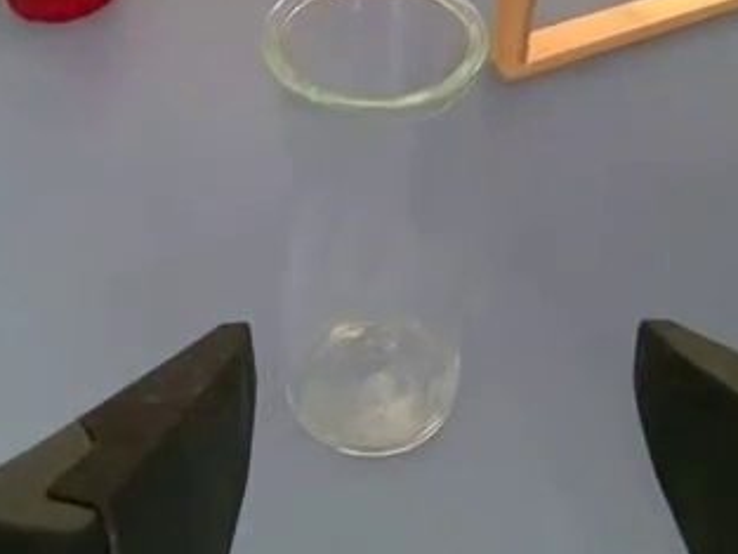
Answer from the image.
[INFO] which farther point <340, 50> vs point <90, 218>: point <340, 50>
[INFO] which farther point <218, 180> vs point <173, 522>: point <218, 180>
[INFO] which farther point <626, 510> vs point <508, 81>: point <508, 81>
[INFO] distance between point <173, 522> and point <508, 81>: 323 millimeters
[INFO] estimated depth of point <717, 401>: 86 millimeters
